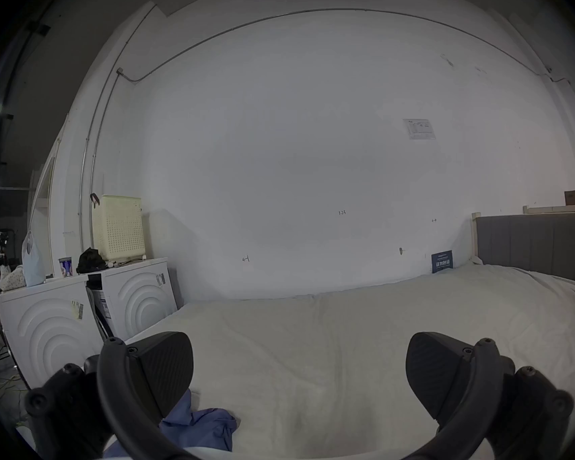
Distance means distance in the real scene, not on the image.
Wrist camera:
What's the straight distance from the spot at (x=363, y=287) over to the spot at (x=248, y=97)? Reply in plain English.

Around 60.9 in, point to point.

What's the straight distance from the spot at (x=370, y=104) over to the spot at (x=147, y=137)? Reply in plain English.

Around 77.4 in, point to point.

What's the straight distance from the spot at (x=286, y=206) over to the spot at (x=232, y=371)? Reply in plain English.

Around 36.6 in, point to point.

